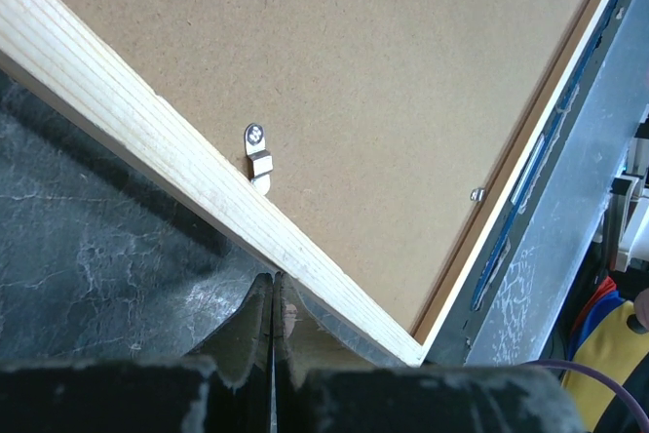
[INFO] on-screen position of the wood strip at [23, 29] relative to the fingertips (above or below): Above.
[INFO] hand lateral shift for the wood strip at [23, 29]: 4.3 centimeters to the left.
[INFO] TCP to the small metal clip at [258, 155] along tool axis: 2.7 centimeters.
